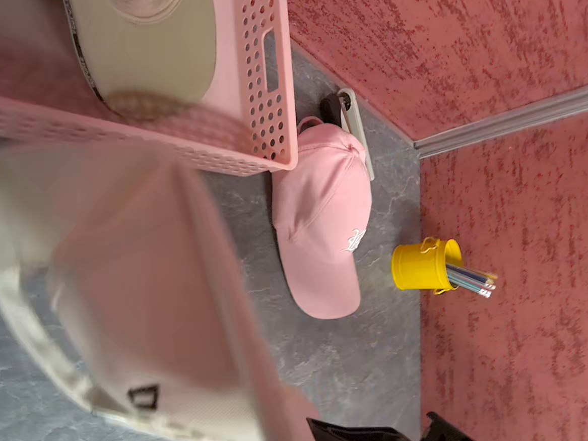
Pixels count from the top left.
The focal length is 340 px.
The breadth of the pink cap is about 12.9cm.
